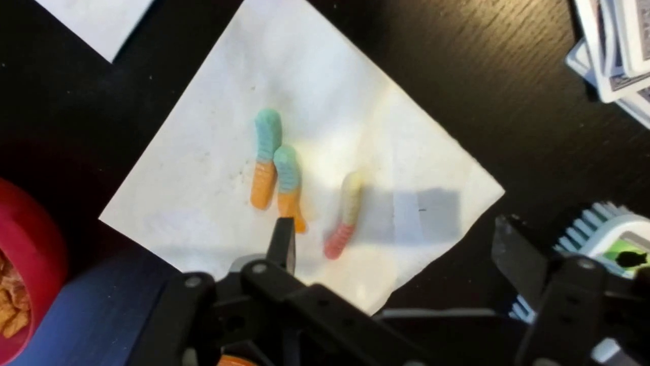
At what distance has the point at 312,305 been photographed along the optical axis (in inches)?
3.53

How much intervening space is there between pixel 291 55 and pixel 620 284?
0.158m

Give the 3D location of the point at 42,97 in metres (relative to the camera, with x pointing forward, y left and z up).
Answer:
(0.195, 0.149, 0.046)

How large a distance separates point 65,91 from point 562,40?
24.8cm

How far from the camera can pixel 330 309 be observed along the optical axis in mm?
88

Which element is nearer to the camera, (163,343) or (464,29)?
(163,343)

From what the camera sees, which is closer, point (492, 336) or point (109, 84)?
point (492, 336)

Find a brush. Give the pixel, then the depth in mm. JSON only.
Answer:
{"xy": [627, 239], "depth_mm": 184}

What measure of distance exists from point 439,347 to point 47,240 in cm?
21.6

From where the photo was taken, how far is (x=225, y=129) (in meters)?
0.198

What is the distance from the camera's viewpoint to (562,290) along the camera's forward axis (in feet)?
0.312

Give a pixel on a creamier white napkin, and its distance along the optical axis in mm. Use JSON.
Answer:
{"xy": [167, 188], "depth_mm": 213}

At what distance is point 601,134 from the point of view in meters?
0.192

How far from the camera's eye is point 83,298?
0.808ft

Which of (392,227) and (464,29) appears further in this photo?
(392,227)

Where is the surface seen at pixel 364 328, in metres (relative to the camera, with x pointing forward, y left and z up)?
(0.082, -0.008, -0.031)

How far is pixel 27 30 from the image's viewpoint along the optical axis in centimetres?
18.2

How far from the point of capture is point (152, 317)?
0.303 ft

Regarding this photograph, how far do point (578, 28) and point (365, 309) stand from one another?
19.1cm
